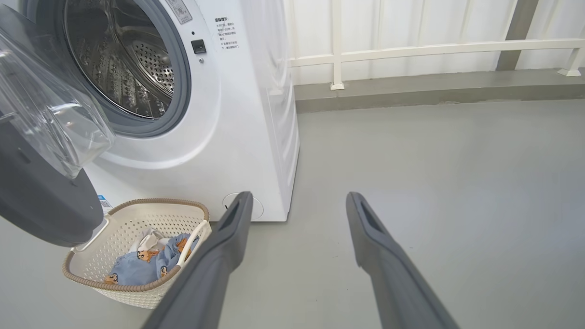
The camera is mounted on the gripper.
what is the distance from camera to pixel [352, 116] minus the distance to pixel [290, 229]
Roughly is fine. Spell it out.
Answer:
fifty centimetres
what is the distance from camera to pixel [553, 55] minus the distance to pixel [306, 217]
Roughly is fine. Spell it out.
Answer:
thirty-nine centimetres
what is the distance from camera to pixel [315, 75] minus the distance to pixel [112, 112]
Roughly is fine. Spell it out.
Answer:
seventy-two centimetres
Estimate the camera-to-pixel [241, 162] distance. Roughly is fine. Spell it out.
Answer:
fifty-two centimetres
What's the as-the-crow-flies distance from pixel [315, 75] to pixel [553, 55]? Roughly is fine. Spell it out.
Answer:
one hundred twelve centimetres
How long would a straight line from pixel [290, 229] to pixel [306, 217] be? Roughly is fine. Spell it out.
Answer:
six centimetres
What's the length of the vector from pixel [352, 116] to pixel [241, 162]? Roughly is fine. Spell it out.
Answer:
seventy-five centimetres
